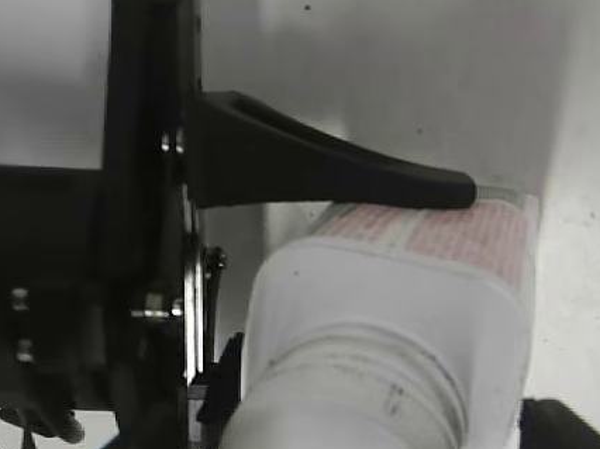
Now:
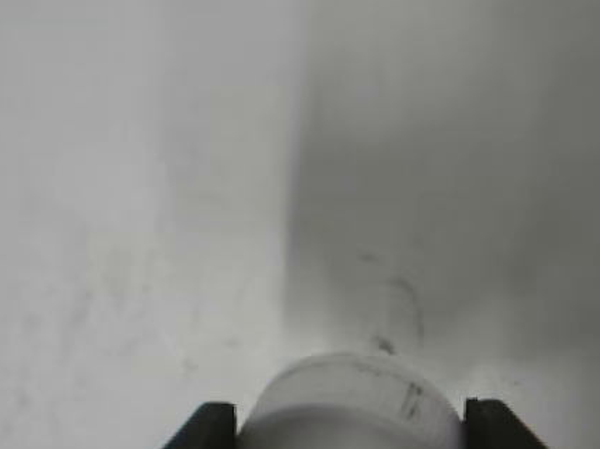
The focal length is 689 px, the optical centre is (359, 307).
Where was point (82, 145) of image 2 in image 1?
out of view
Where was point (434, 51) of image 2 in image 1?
out of view
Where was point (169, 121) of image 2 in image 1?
out of view
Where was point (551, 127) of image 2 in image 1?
out of view
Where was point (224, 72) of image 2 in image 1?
out of view
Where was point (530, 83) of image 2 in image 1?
out of view
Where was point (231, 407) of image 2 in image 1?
on the gripper
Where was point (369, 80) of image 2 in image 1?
out of view
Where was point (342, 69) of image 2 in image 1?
out of view
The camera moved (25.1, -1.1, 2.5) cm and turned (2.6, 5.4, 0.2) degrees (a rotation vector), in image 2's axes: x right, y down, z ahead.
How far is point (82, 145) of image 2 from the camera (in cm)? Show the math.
Match in image 1: out of view, so can't triangulate
Estimated depth ≈ 14.2 cm
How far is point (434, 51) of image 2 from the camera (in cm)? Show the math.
Match in image 1: out of view, so can't triangulate
Estimated depth ≈ 12.3 cm
